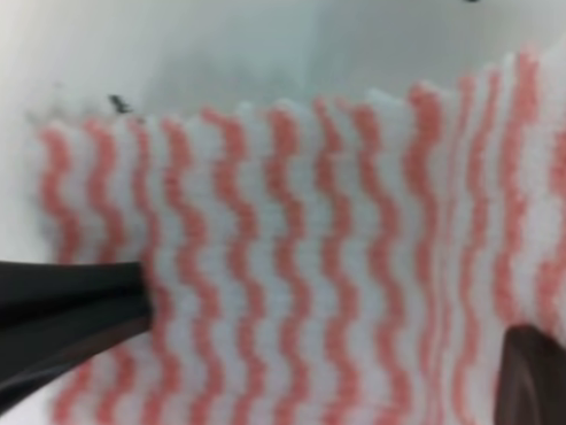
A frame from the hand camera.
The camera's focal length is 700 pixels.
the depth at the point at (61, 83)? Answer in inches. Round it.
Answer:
about 8 inches
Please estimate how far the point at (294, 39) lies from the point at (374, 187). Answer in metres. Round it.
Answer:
about 0.05 metres
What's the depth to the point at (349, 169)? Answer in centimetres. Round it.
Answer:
about 16 centimetres
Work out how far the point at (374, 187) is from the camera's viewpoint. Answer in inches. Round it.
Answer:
about 6 inches
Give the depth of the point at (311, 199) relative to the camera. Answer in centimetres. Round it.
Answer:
about 16 centimetres
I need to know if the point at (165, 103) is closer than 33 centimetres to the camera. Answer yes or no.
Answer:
yes
